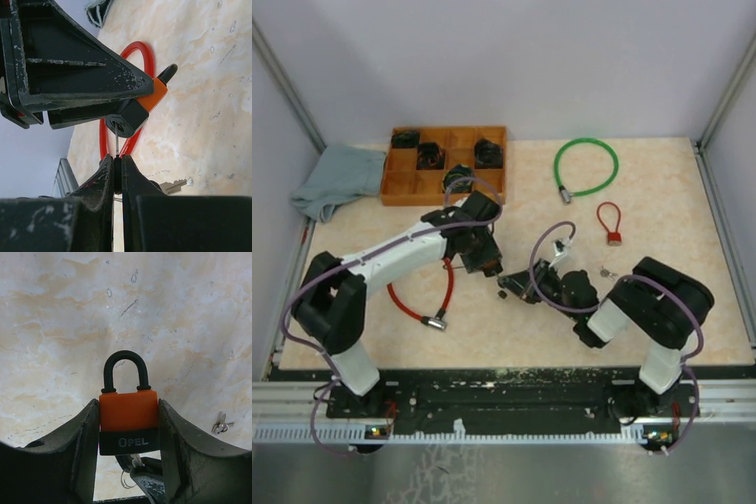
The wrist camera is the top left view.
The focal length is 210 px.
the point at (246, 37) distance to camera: 0.17 metres
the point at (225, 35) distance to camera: 0.19 metres
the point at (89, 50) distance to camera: 0.14 metres
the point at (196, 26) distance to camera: 0.23 metres
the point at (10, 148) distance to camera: 0.67 metres
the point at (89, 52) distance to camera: 0.14 metres
